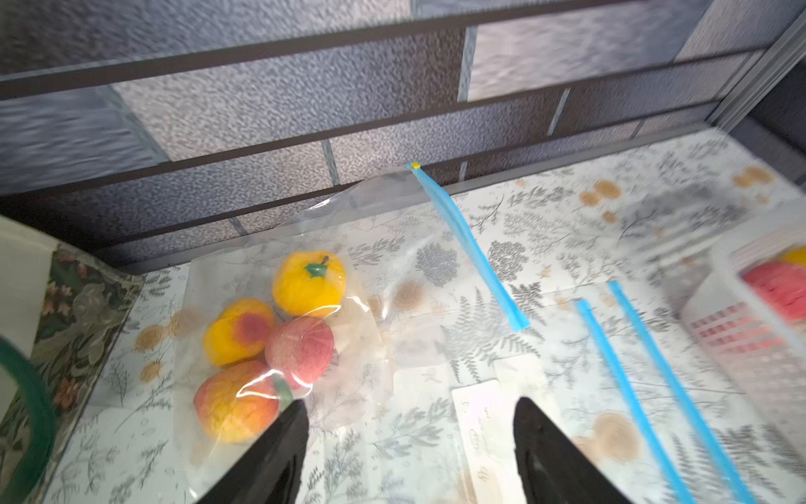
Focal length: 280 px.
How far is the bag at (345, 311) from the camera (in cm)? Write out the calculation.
Physical size ≈ 38.2 cm
Edge pixels: (176, 382), (483, 254)
Size in the image = √((483 - 176)² + (382 - 254)²) = 333 px
Distance = focal length × physical size / size in the image = 280 × 38.2 / 333 = 32.1 cm
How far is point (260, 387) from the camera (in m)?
0.25
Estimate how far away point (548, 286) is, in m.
0.36
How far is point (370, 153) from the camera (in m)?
0.39
